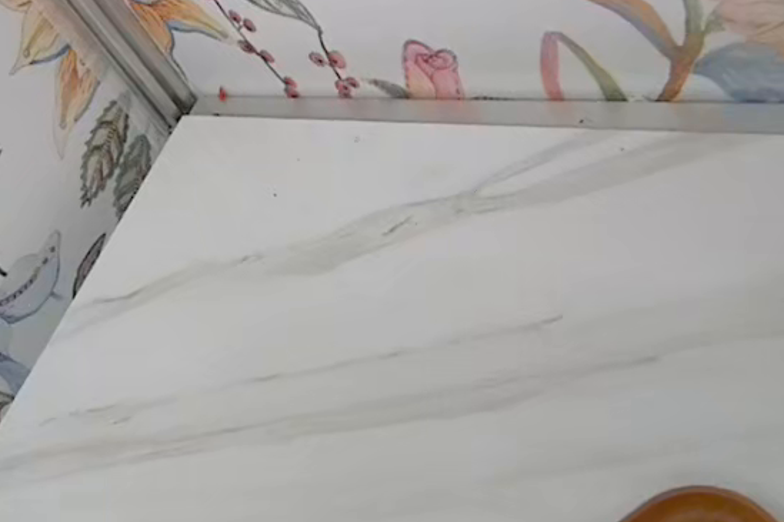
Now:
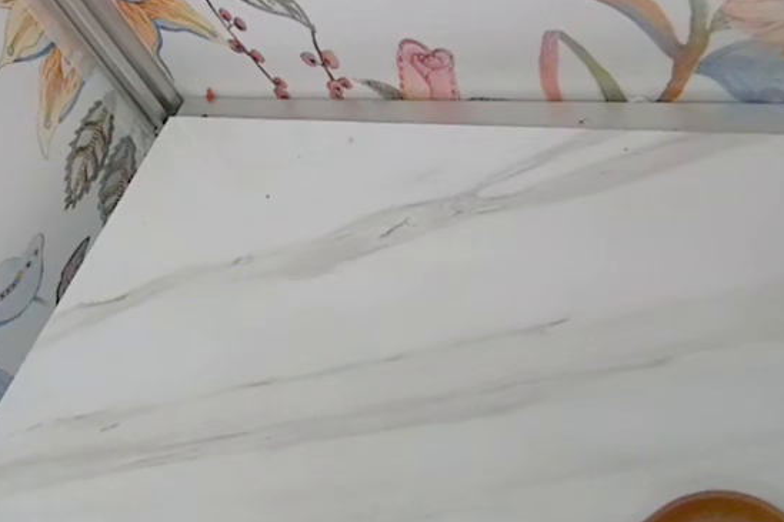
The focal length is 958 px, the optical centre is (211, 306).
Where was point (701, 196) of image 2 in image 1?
[695, 195]
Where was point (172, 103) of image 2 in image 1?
[185, 102]
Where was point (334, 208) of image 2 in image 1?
[340, 207]
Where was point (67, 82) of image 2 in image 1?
[83, 82]
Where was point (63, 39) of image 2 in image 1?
[78, 41]
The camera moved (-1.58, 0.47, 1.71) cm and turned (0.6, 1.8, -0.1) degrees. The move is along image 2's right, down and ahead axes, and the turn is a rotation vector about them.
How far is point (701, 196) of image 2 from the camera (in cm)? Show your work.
Same point in image 1: (695, 195)
Lens distortion: small
With the camera's turn undone = (695, 195) rotated by (-0.6, -1.8, 0.1) degrees = (657, 208)
Parallax in x = 657 - 701 = -44 px
Pixels from centre = 657 - 211 = 446 px
Depth = (focal length * move right - pixels from centre * move ahead) / parallax = (958 * (-1.58) - 446 * 1.71) / (-44) = (-1513.64 - 762.66) / (-44) = -2276.3 / (-44) = 51.7 cm
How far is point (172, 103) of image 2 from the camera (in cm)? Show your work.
Same point in image 1: (185, 102)
Lens distortion: small, but non-square pixels can throw off triangulation
Estimated depth ≈ 87.4 cm
